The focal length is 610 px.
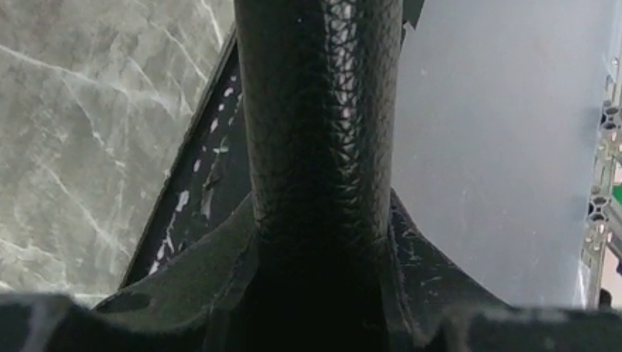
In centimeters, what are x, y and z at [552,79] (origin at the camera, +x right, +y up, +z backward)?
(25.1, 9.9, -61.0)

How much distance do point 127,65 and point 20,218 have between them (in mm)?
78

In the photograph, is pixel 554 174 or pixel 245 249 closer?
pixel 245 249

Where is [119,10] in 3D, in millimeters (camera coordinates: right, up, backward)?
(-84, 74, -272)

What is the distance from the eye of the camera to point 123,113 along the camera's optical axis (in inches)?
10.88

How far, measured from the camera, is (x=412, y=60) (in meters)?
0.427

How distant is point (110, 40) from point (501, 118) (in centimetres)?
36.5

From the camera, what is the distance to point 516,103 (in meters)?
0.552

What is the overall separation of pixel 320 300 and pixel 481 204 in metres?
0.443

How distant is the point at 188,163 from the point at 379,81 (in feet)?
0.770

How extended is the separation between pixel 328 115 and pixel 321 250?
0.020 m

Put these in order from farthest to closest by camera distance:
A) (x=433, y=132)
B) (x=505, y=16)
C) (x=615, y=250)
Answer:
(x=615, y=250) > (x=505, y=16) > (x=433, y=132)

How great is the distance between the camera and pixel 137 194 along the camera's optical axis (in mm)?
282

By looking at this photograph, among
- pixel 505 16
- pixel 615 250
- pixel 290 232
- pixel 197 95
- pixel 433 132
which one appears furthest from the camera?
pixel 615 250

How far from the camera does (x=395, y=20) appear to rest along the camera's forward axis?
75mm

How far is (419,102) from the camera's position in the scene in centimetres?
43.4

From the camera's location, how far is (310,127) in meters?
0.075

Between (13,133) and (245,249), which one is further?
(13,133)

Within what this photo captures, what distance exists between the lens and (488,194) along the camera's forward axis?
20.19 inches

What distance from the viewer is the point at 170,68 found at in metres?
0.292

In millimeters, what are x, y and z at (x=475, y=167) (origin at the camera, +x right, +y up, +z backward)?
(137, 7, -496)

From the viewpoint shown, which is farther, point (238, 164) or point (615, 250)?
point (615, 250)

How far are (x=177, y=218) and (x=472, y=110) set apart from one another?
0.287m
